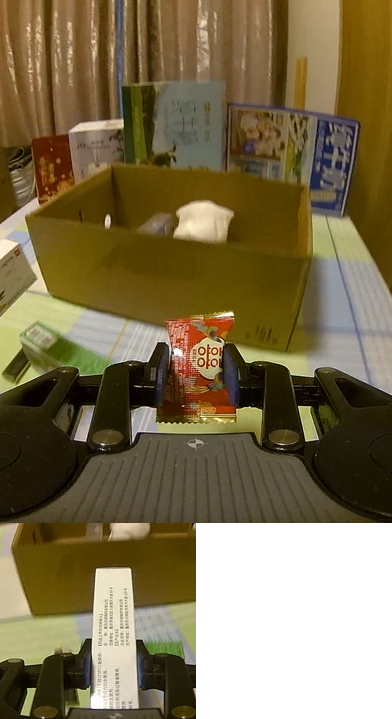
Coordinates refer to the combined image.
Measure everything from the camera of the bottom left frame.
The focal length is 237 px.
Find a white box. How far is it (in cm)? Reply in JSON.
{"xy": [113, 626], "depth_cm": 14.1}
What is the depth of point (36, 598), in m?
0.327
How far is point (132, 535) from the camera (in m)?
0.444
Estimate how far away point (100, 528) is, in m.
0.438
